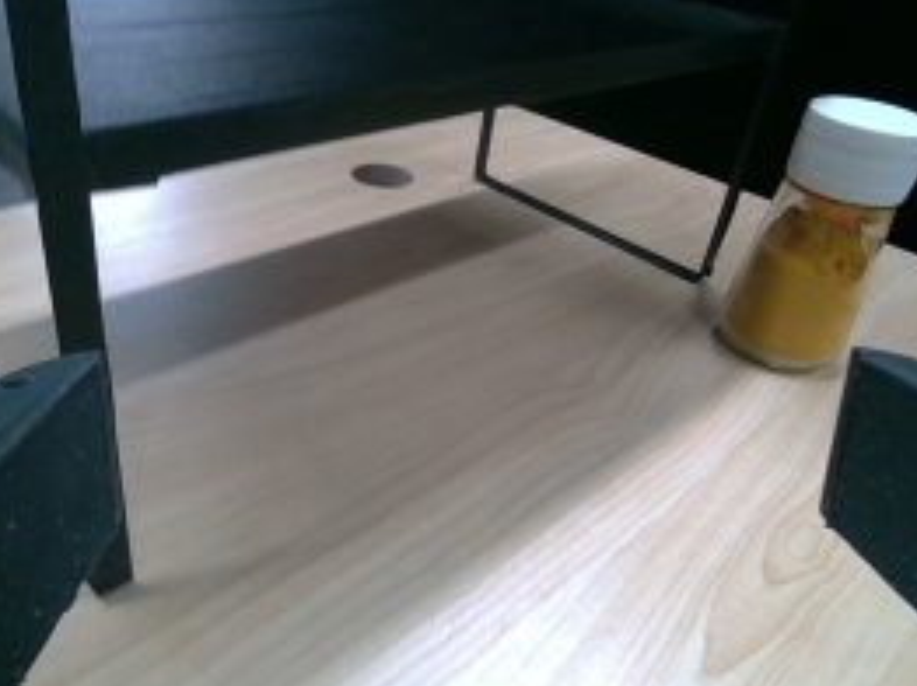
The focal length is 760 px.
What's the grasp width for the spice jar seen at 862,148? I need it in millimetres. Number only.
60
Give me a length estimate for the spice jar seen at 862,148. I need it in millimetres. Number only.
163
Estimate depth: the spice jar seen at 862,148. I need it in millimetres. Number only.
403
